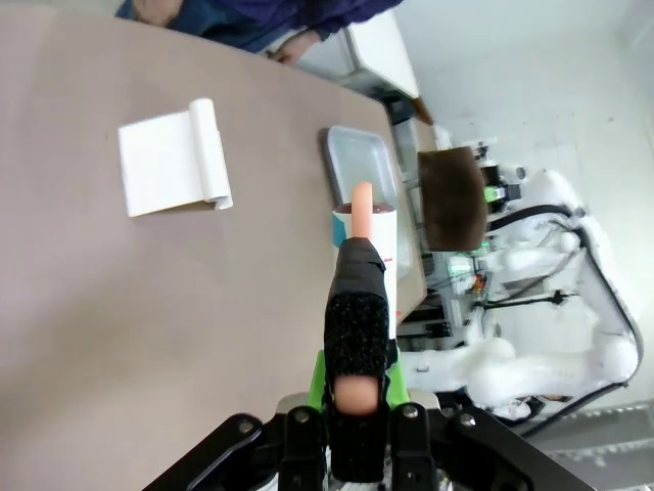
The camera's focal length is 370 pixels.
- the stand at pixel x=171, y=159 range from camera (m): 0.4
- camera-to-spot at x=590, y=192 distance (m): 2.8
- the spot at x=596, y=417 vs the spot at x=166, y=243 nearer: spot at x=166, y=243
